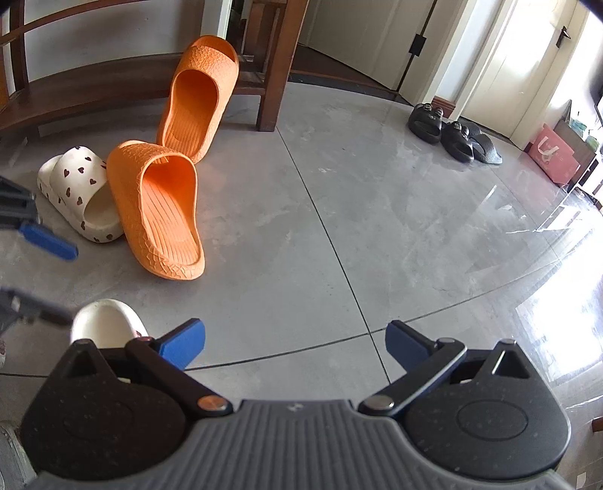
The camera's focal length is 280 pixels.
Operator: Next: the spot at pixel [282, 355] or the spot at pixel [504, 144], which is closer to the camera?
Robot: The spot at pixel [282, 355].
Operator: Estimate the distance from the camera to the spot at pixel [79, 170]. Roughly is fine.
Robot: Around 0.26 m.
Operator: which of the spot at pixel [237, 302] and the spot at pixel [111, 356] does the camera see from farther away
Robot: The spot at pixel [237, 302].
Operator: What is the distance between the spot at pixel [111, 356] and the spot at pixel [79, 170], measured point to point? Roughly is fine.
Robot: Around 0.32 m.
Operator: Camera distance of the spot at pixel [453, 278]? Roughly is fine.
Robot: Around 0.42 m.
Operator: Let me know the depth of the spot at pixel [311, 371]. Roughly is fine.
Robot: Around 0.28 m.
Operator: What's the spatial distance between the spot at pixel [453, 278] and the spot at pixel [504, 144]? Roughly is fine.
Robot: Around 1.39 m.
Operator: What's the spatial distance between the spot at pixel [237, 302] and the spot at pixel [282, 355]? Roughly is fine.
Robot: Around 0.08 m.
